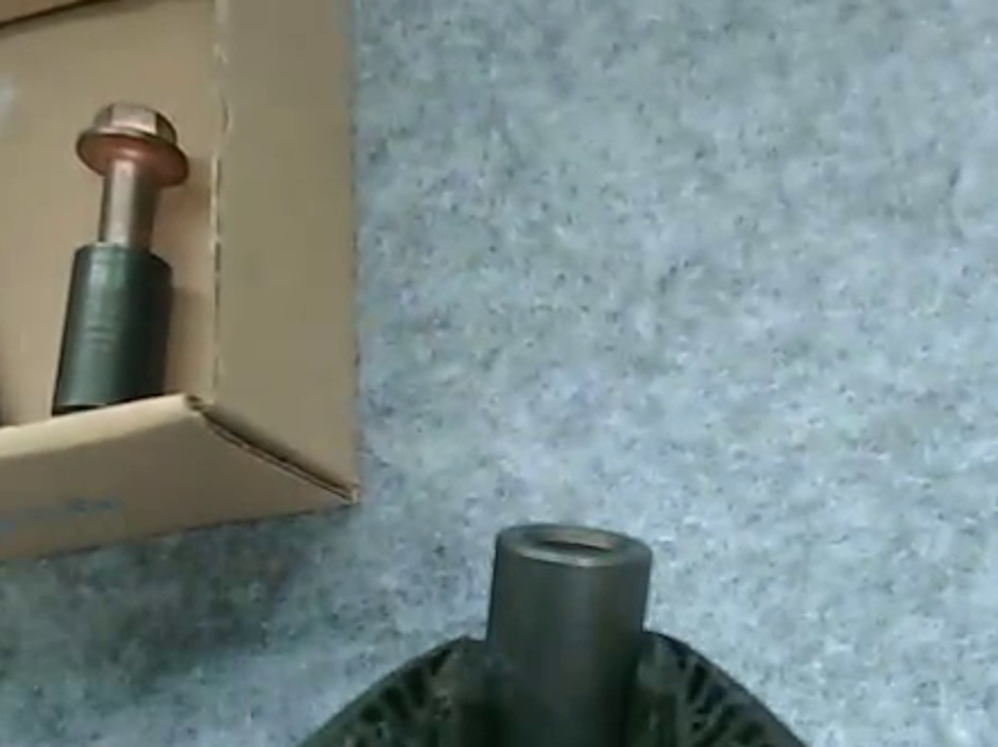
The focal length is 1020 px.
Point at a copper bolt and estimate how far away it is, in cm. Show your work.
Position in the image: (130, 141)
Edges: (120, 105), (151, 237)
Size in the image = √((151 − 120)² + (237 − 105)²) = 136 px
Actual size ≈ 2.7 cm
Depth = focal length × actual size ÷ size in the image = 1020 × 2.7 ÷ 136 = 20.2 cm
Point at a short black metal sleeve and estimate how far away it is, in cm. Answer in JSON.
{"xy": [121, 297], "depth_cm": 19.7}
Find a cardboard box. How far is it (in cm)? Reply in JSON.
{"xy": [229, 44], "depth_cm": 16.6}
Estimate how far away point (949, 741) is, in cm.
16.2
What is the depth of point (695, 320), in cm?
18.9
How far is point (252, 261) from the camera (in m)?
0.164
